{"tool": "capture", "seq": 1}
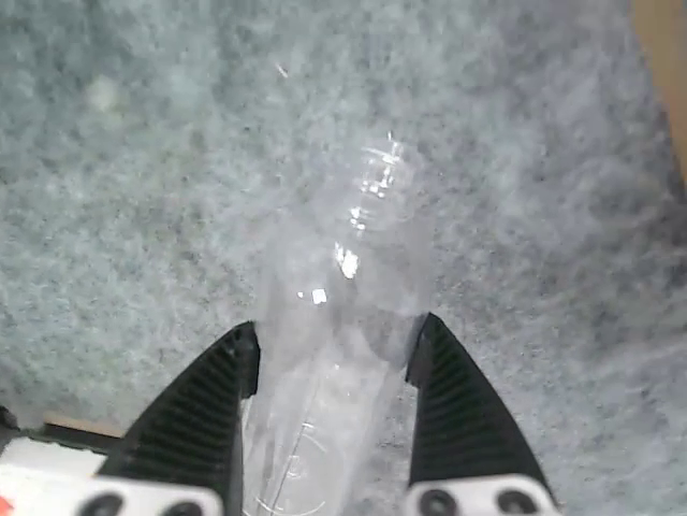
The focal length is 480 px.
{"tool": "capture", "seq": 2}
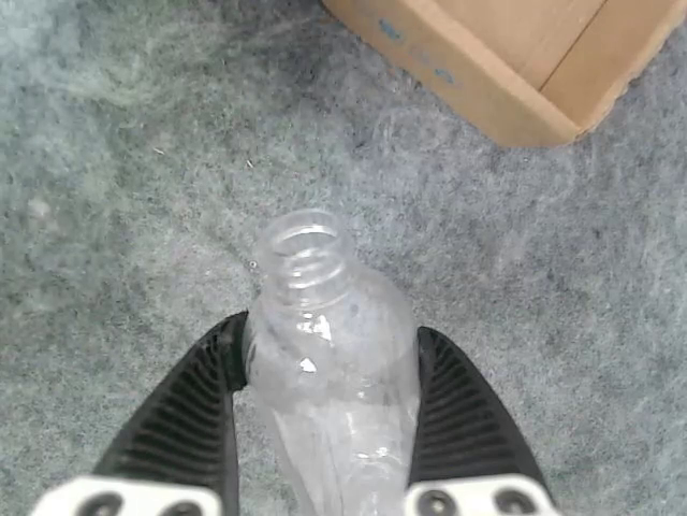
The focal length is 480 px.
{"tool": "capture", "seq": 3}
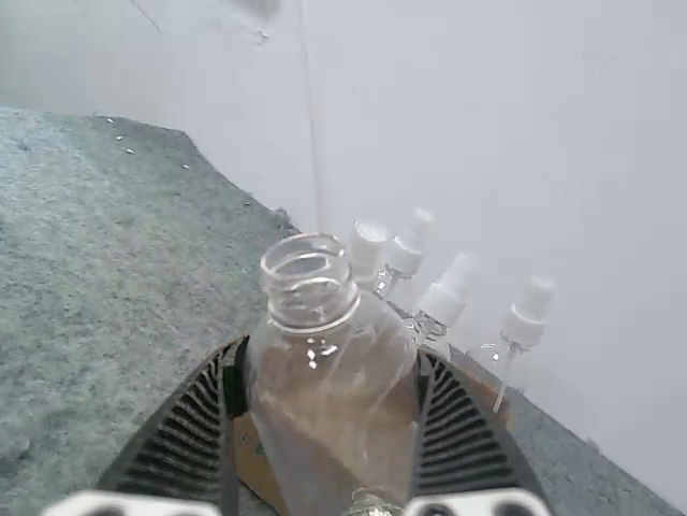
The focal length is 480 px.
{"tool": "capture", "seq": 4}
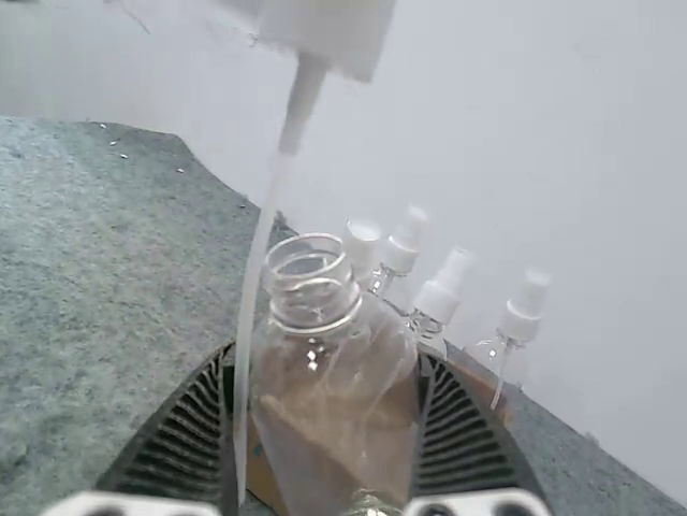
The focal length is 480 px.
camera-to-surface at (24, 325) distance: 12.9 in.
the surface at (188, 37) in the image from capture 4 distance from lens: 28.8 in.
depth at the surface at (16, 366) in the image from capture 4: 11.6 in.
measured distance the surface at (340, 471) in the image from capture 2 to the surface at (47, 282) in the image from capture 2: 5.4 in.
